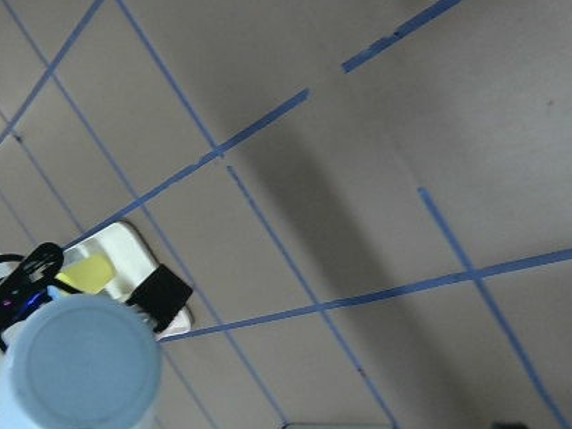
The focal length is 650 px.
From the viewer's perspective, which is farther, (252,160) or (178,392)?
(178,392)

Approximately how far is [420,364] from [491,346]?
0.107 metres

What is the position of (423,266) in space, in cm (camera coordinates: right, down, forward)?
(14.4, 5.5, 69.1)

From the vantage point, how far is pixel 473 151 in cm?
58.5

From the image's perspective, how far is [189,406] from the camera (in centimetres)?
124.8

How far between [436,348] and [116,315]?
0.513 meters

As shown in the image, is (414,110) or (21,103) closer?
(414,110)

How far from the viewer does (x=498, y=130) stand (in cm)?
55.9

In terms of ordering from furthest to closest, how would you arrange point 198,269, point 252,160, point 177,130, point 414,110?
point 198,269, point 177,130, point 252,160, point 414,110

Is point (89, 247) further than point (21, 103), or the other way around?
point (89, 247)

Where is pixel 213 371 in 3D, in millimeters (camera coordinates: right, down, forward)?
(-125, 269, 1110)

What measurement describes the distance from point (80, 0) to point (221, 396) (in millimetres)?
695

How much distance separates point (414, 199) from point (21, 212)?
3.066 ft

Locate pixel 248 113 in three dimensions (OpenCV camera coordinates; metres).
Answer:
(-0.043, -0.115, 0.738)

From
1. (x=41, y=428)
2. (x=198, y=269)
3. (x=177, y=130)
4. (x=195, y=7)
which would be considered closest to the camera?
(x=41, y=428)

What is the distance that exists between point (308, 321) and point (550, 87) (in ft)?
1.517

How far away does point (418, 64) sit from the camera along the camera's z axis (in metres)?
0.575

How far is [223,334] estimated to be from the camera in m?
1.028

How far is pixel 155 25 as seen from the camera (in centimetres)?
76.0

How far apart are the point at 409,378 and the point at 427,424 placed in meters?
0.071

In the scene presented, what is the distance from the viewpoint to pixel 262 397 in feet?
3.446

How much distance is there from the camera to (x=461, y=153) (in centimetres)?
59.3

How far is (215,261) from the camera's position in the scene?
36.98 inches
